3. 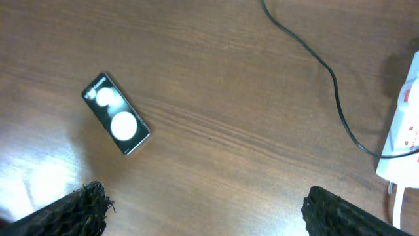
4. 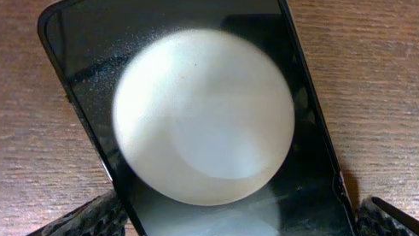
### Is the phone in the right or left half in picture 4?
right

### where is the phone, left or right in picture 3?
left

